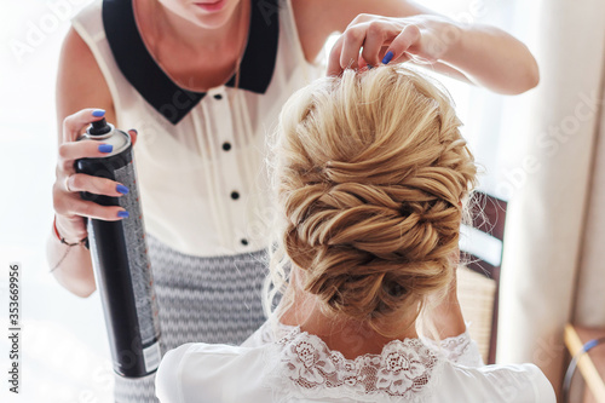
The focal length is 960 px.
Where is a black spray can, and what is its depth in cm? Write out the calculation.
Location: (124, 259)
Endpoints: (104, 119), (138, 375)
Apparent span = √((138 - 104)² + (375 - 119)²) = 258 px
Physical span ≈ 27.5 cm
Distance from the camera = focal length · physical span / apparent span = 960 · 27.5 / 258 = 102.3 cm
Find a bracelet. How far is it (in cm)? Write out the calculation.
Location: (65, 242)
Endpoints: (56, 216), (64, 259)
Apparent span = √((64 - 56)² + (259 - 216)²) = 44 px
Physical span ≈ 5.0 cm
Distance from the camera = focal length · physical span / apparent span = 960 · 5.0 / 44 = 109.1 cm
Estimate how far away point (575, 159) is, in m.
1.410
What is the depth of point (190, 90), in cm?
116.5
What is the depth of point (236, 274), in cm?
121.5
